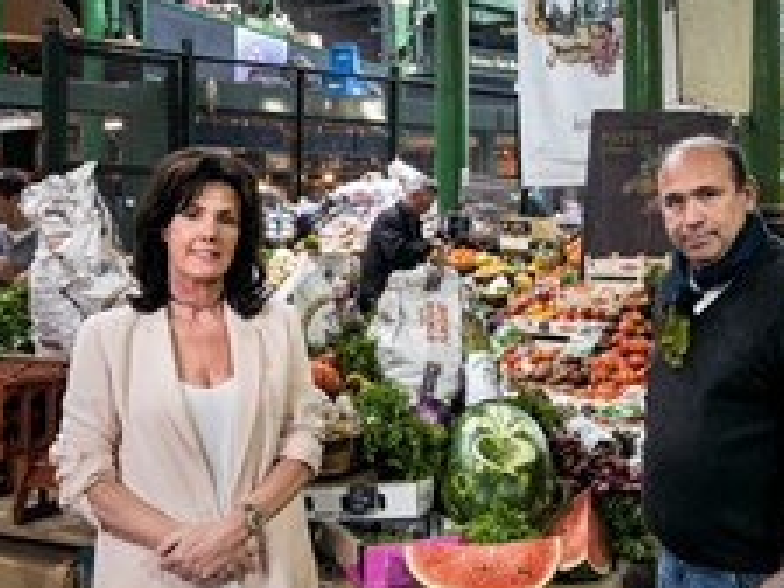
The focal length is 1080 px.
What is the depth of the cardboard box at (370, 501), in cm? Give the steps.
Edge pixels: (307, 500), (434, 500)
Physical size ~ 29.1 cm
Size in pixels = 434 - 307 = 127 px
Distance = focal length * physical size / size in pixels = 1080 * 29.1 / 127 = 247.5 cm
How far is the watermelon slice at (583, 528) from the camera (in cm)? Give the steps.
Edge pixels: (578, 492), (602, 576)
Physical size ~ 20.1 cm
Size in pixels = sqrt((602 - 578)**2 + (576 - 492)**2) = 87 px
Distance = focal length * physical size / size in pixels = 1080 * 20.1 / 87 = 249.5 cm
